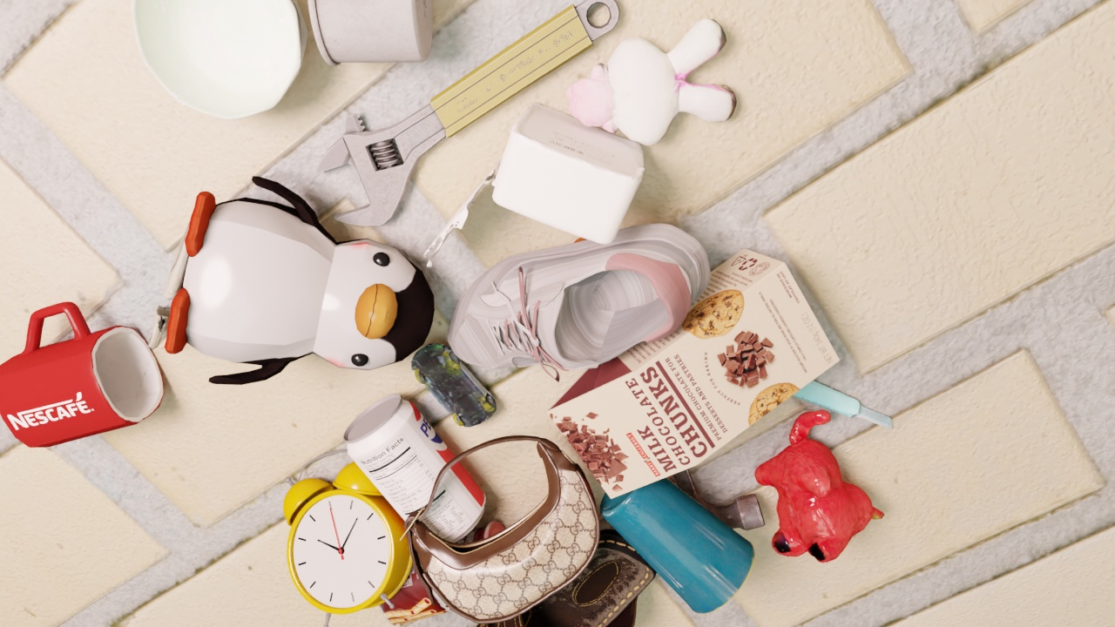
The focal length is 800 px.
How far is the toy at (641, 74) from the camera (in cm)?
58.2
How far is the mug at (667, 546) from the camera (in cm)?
68.7
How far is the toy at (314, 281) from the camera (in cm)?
63.5
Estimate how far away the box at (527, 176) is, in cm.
59.0
